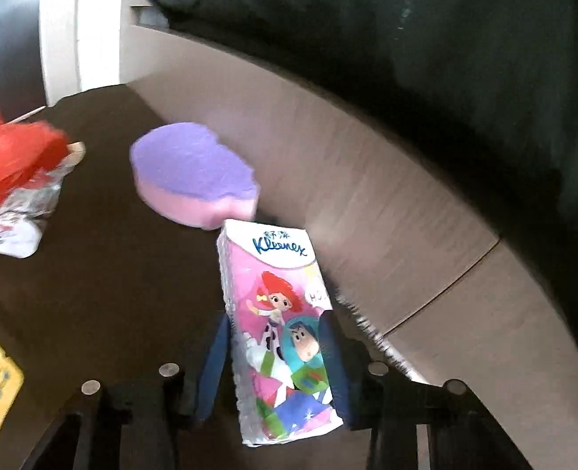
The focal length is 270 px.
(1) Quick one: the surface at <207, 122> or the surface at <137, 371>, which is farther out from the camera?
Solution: The surface at <207, 122> is farther.
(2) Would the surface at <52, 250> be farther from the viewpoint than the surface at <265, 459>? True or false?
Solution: true
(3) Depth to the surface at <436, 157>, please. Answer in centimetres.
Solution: Approximately 9.0 centimetres.
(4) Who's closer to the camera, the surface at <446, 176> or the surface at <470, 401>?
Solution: The surface at <470, 401> sits closer.
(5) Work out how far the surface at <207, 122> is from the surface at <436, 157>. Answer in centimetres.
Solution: That's roughly 18.0 centimetres.
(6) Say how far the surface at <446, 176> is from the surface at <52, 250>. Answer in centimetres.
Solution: Estimated: 21.9 centimetres.
